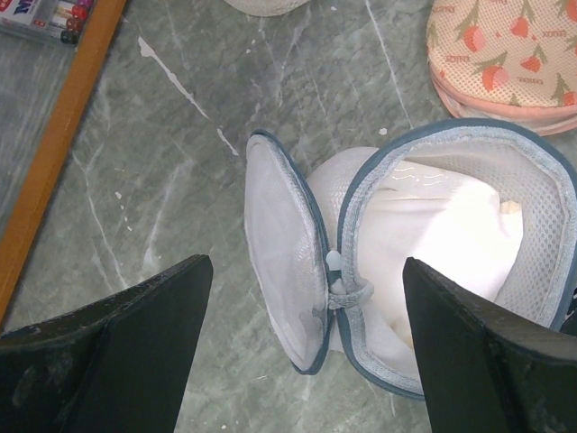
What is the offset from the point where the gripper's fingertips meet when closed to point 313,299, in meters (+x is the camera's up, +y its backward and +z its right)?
(-0.022, -0.043, 0.005)

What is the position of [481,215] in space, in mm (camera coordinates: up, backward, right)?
(1, -269, 140)

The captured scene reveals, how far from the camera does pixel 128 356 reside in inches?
3.58

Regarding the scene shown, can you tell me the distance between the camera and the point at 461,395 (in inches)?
3.40

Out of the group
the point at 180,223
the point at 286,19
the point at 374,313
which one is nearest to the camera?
the point at 374,313

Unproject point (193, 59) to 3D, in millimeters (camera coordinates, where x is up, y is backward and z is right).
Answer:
(144, -363, -86)

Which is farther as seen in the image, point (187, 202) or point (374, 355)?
point (187, 202)

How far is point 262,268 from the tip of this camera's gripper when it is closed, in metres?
0.09

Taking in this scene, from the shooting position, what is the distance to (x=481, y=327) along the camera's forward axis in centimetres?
7.8

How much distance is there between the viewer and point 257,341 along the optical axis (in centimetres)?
32.5

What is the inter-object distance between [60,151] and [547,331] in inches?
13.92

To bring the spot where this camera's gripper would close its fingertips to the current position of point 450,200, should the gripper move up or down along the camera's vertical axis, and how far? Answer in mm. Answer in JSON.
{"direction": "up", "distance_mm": 30}

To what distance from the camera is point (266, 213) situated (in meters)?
0.22

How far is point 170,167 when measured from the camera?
1.140 feet

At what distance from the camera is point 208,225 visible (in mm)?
340

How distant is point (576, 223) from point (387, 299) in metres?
0.13

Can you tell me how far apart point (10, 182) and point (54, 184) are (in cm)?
3.4

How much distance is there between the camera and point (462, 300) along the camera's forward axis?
0.311ft

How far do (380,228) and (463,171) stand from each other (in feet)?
0.24

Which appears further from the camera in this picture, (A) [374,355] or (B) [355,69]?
(B) [355,69]

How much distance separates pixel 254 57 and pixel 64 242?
0.23 metres

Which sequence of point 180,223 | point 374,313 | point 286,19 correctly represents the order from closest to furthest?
point 374,313 < point 180,223 < point 286,19

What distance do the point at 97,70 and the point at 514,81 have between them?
35.4 cm

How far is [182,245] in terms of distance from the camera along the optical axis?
0.34 meters

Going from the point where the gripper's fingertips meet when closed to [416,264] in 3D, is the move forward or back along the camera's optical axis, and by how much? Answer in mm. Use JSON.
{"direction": "back", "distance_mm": 18}

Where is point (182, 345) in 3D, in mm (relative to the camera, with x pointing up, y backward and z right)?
(-40, -124, -33)

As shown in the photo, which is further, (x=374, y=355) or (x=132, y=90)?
(x=132, y=90)
